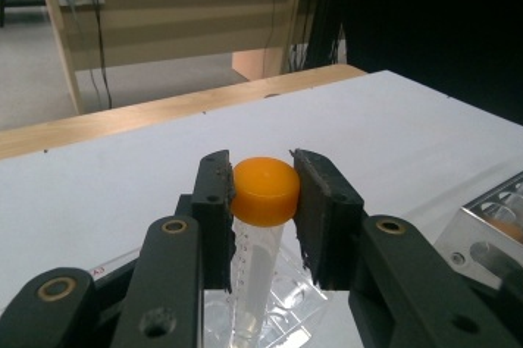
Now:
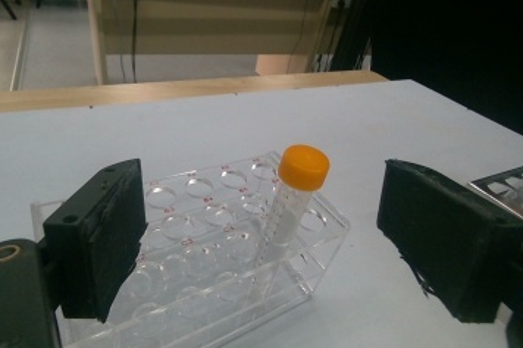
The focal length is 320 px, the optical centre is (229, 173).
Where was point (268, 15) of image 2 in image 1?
[236, 11]
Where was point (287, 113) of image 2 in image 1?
[260, 128]
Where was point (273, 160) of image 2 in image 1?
hidden
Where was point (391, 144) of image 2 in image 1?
[374, 149]
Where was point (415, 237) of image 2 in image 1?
on the gripper
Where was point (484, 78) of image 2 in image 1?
[460, 54]
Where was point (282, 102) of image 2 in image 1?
[255, 115]
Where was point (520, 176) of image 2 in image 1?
[515, 189]
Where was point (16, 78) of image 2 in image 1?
out of view
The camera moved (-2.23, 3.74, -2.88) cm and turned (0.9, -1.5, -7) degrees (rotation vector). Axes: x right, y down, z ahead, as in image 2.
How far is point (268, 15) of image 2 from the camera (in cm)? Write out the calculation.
Match in image 1: (236, 11)
Lens distortion: small
Without the rotation = (236, 11) rotated by (-0.9, 1.5, 7) degrees = (264, 20)
Disparity in y = 20 − 15 = 5 px, too small to triangulate
Depth ≈ 159.7 cm
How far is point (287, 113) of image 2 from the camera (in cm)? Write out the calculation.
Match in image 1: (260, 128)
Lens distortion: small
Without the rotation = (260, 128) rotated by (-0.9, 1.5, 7) degrees = (273, 138)
Disparity in y = 138 − 113 = 25 px
Pixels from centre = 138 − 173 = -35 px
Depth = (focal length × move down − pixels from centre × move ahead) / disparity = (320 × 3.74 − (-35) × (-2.88)) / 25 = (1196.8 − 100.8) / 25 = 1096 / 25 = 43.8 cm
